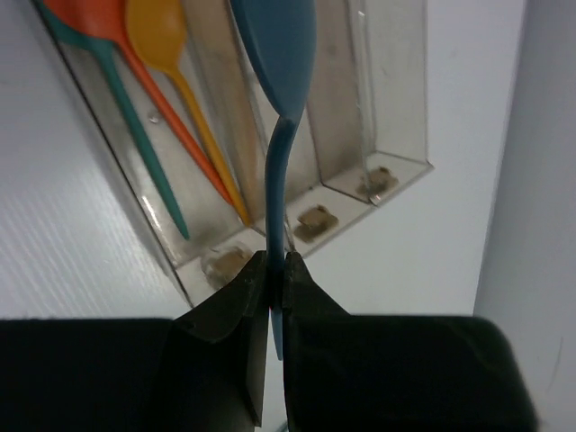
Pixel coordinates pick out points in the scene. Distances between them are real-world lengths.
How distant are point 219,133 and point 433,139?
0.277 meters

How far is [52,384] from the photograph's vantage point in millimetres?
30

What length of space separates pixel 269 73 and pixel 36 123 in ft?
0.532

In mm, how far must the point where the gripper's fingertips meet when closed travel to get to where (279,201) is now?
39

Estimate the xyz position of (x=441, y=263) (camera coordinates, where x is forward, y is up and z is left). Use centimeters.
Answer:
(54.3, -6.6, -23.4)

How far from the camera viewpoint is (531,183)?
22.61 inches

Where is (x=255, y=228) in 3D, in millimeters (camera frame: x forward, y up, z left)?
(293, -6, 29)

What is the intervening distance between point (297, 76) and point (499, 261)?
2.377ft

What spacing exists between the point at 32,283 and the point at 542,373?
2.959ft

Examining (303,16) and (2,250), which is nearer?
(303,16)

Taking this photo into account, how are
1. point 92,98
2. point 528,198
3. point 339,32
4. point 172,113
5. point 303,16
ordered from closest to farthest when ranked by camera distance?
point 303,16, point 92,98, point 172,113, point 339,32, point 528,198

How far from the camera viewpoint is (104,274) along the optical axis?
238 mm

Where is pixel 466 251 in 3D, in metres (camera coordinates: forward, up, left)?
(0.589, -0.052, -0.297)

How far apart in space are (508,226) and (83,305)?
0.676m

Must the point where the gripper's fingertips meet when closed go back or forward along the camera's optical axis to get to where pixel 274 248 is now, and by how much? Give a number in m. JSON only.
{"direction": "back", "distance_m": 0.025}

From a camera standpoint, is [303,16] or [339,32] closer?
[303,16]

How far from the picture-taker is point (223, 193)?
26.3cm

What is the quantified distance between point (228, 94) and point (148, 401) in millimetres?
234

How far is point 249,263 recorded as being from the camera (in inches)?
5.03

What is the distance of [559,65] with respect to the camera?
1.564 ft

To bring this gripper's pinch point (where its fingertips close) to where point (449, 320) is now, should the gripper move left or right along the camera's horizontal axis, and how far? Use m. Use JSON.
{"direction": "right", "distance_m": 0.021}

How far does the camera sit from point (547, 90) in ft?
1.640

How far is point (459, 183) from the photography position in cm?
49.1

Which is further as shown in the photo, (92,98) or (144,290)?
(144,290)

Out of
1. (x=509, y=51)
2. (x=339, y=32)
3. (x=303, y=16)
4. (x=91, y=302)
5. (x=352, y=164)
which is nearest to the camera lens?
(x=303, y=16)

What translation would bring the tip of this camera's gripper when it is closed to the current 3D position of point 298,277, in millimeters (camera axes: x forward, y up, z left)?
(-39, -1, -8)

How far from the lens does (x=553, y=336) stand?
67.1cm
